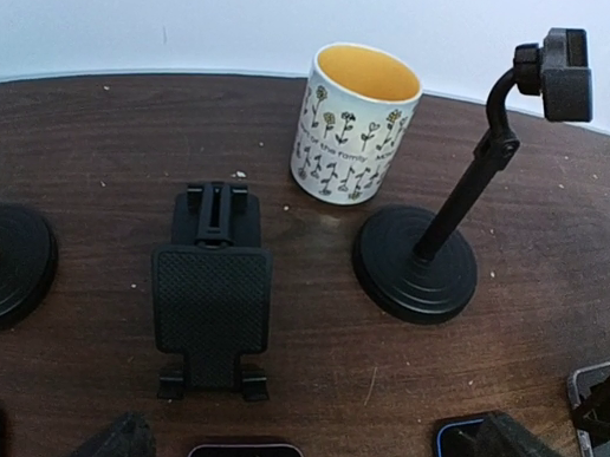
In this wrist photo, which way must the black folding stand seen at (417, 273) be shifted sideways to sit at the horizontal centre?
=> left
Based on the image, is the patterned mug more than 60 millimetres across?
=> yes
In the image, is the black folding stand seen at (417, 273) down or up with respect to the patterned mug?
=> down
